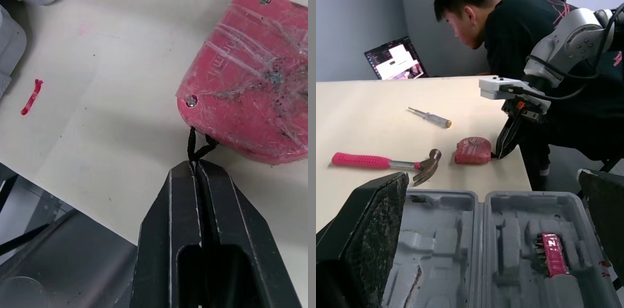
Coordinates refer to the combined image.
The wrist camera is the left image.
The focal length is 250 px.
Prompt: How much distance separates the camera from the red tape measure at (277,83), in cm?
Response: 7.9 cm.

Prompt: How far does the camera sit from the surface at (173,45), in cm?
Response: 11.1 cm.

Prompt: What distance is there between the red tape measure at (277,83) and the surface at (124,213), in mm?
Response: 76 mm.

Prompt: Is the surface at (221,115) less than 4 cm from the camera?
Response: No.

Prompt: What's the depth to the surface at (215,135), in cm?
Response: 8.5 cm.

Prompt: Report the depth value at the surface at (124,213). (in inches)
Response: 4.2 in.

